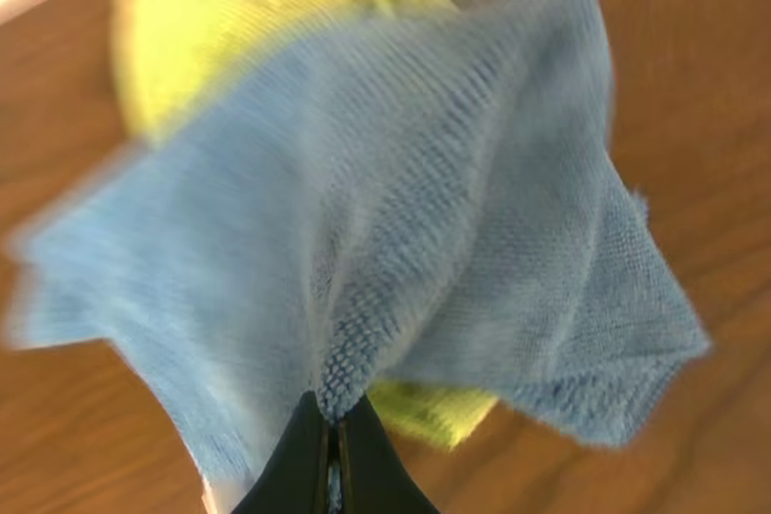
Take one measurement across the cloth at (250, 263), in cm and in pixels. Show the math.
True span ~ 26.1 cm
Edges: (21, 293), (639, 213)
Span in pixels = sqrt((639 - 21)**2 + (293 - 213)**2) = 623 px
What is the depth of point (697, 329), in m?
0.15
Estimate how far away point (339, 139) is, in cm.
17.7
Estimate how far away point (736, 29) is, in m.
0.18
